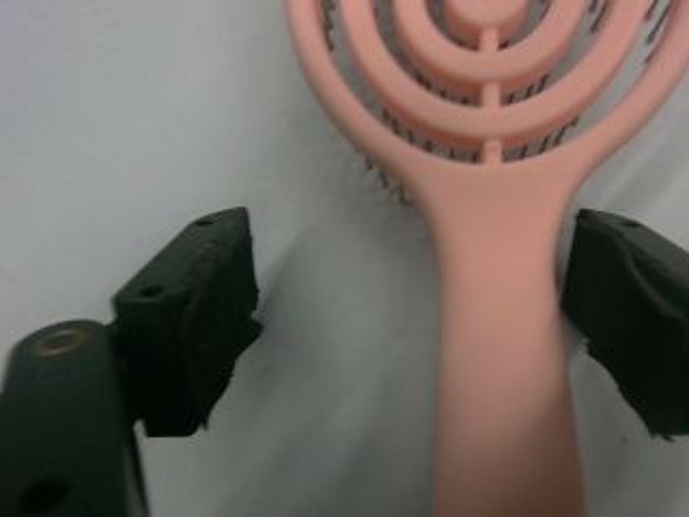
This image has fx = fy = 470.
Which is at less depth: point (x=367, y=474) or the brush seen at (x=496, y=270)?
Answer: The brush seen at (x=496, y=270).
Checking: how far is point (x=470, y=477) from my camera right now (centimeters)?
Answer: 6.9 cm.
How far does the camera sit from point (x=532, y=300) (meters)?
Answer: 0.074 m.
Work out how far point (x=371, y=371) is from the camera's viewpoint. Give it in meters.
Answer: 0.103 m.
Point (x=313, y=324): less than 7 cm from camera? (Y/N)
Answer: N.
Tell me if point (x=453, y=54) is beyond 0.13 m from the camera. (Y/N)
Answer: N.
